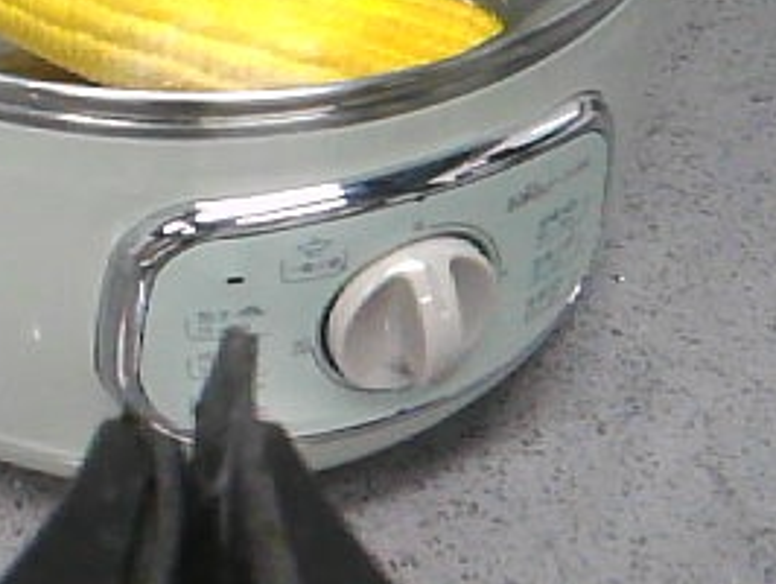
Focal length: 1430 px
Q1. Width of the knob seen at column 415, row 310 please.
A1. 3.8 centimeters

Q2. What's the as-the-crow-flies distance from the yellow corn seen at column 135, row 4 to the pot seen at column 24, row 252?
A2. 9.8 centimeters

